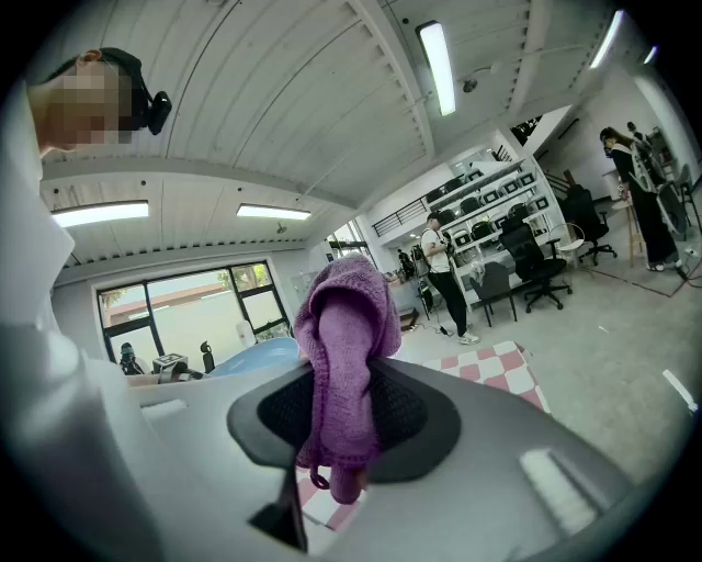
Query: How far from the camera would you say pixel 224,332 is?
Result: As far as I can tell, pixel 224,332 is 2.87 m from the camera.
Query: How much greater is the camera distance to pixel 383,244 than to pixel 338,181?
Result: From the viewpoint, pixel 383,244 is farther than pixel 338,181 by approximately 6.11 m.
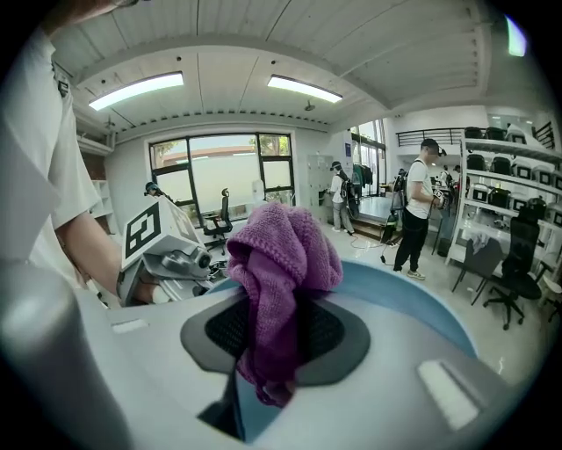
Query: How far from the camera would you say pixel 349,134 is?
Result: As far as I can tell, pixel 349,134 is 4.11 m from the camera.
